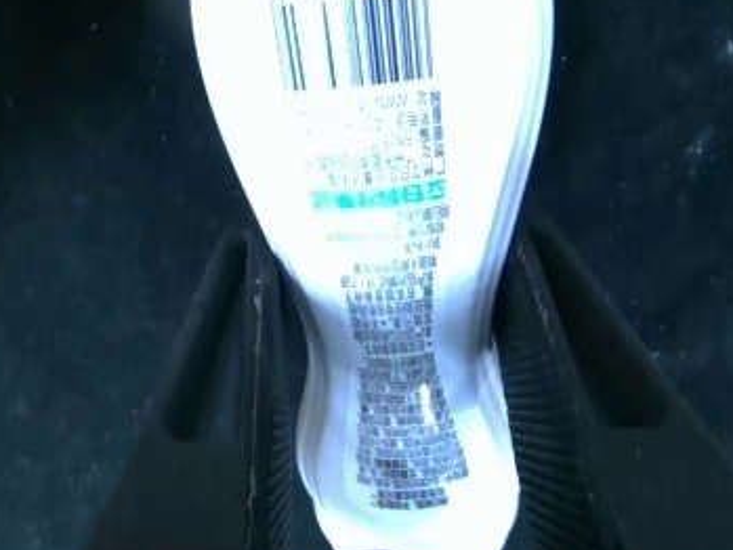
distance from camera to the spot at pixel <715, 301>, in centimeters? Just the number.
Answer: 14.3
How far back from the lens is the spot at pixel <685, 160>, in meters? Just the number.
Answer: 0.127
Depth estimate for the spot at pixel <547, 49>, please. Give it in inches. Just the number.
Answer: 3.4
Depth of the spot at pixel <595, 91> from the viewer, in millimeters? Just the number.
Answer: 120
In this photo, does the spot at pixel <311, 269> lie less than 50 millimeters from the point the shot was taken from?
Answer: No.
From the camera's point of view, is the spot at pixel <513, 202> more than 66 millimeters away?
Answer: Yes.
